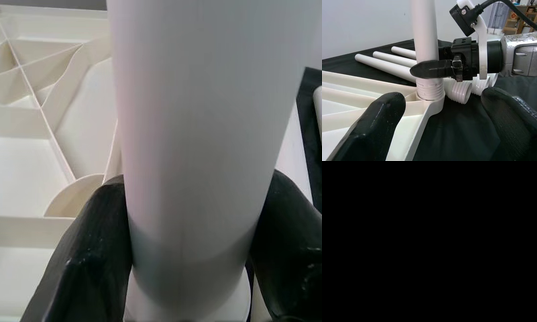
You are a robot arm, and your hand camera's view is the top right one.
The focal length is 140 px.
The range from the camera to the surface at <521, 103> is 7 centimeters.
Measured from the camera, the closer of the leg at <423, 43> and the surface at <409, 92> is the leg at <423, 43>.
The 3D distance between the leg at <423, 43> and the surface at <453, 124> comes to 15 centimeters.
